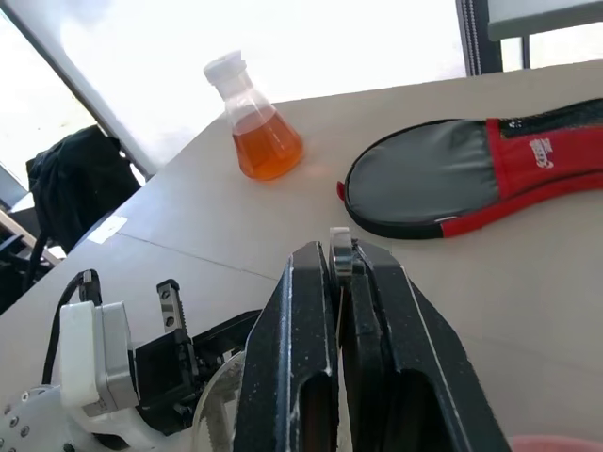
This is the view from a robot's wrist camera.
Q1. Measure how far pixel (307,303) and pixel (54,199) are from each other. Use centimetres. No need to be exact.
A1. 139 centimeters

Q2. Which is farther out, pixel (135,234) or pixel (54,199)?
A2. Pixel (54,199)

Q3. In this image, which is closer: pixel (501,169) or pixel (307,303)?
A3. Pixel (307,303)

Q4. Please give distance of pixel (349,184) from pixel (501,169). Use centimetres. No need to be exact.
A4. 16 centimeters

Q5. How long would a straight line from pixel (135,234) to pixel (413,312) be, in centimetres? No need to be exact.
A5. 64 centimeters

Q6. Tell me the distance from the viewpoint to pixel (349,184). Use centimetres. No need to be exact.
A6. 43 centimeters

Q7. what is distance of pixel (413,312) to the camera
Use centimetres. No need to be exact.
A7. 7 centimeters

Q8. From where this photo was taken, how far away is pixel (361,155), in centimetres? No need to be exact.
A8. 46 centimeters

